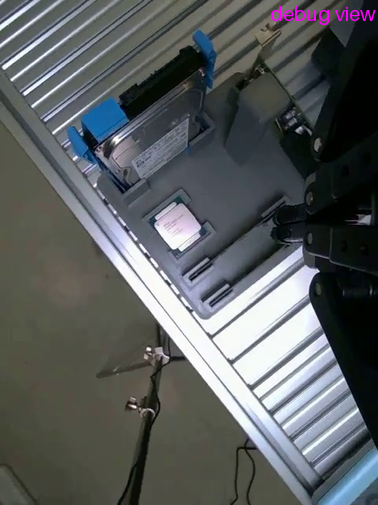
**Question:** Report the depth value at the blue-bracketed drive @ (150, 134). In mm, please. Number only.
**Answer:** 237

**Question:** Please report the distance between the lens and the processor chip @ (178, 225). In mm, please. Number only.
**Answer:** 343

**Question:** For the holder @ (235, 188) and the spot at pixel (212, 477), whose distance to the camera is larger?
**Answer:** spot at pixel (212, 477)

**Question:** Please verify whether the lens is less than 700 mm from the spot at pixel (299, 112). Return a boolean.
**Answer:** true

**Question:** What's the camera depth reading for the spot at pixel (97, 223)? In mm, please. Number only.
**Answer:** 366

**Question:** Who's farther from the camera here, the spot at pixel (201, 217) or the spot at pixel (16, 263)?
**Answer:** spot at pixel (16, 263)

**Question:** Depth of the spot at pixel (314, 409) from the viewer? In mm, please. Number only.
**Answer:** 368

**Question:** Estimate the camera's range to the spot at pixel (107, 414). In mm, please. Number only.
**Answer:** 1198

